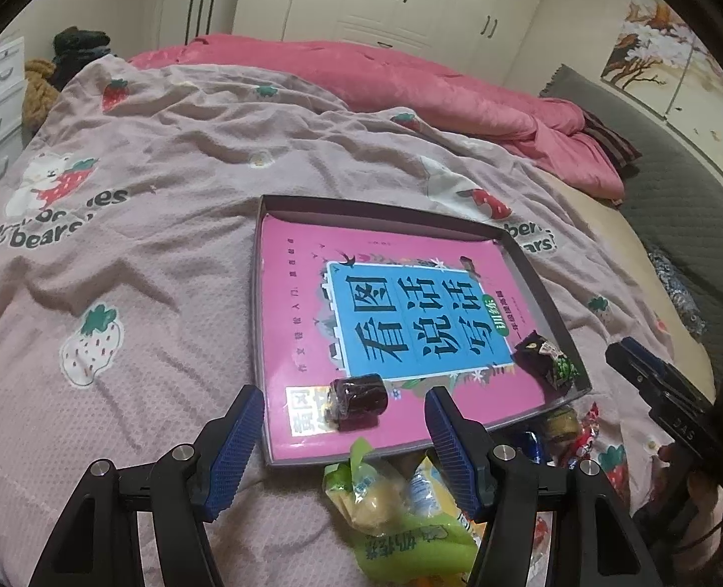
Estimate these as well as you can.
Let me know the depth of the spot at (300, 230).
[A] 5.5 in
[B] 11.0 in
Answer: B
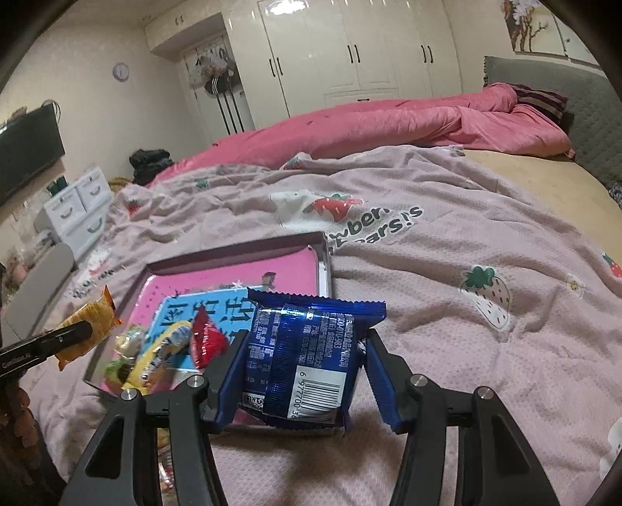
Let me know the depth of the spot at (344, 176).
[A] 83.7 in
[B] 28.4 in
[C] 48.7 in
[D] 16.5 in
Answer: D
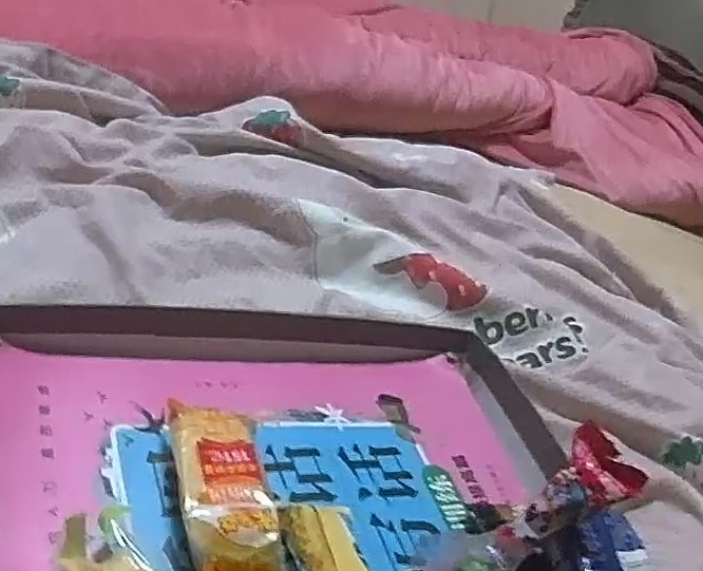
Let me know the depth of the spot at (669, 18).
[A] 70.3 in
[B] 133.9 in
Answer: A
